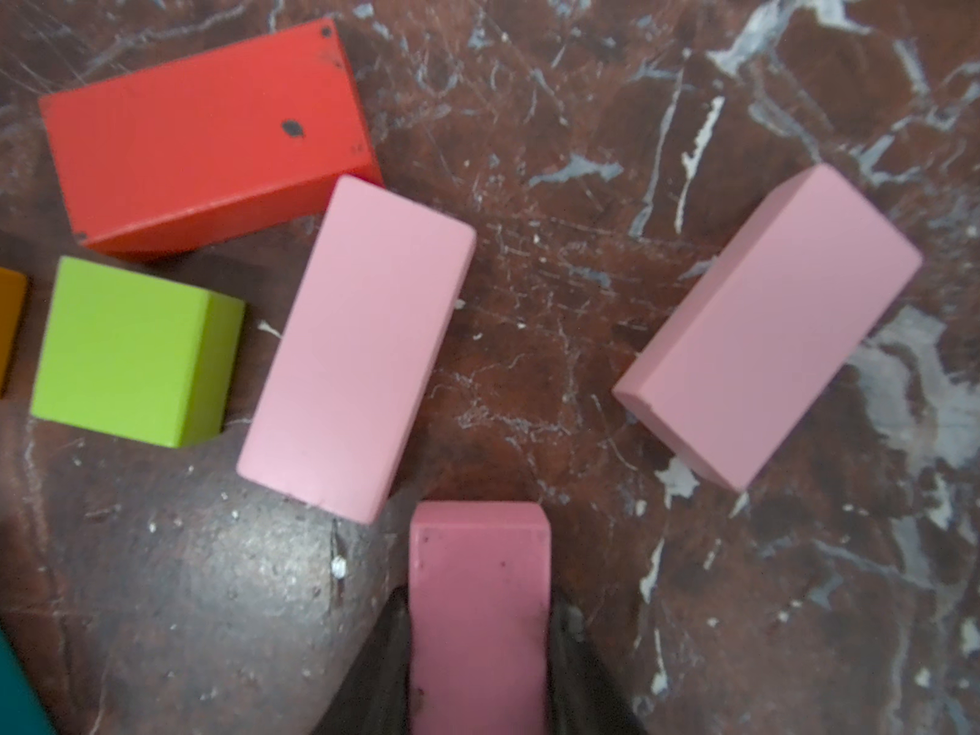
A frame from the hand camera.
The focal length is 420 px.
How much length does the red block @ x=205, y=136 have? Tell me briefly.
Around 60 millimetres long.
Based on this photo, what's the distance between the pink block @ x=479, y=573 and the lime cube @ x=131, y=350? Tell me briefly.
Just about 80 millimetres.
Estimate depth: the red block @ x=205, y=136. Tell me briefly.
82 millimetres or so.
